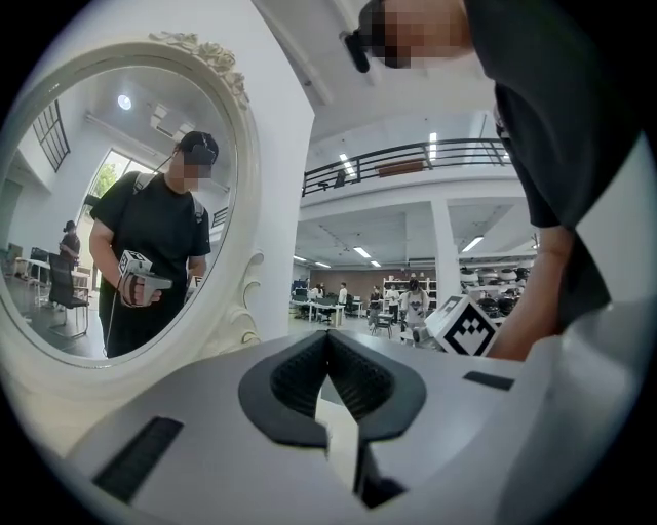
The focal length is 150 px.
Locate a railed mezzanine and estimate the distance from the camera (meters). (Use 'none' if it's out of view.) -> (411,161), 2.47 metres
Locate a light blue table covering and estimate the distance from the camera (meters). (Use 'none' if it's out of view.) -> none
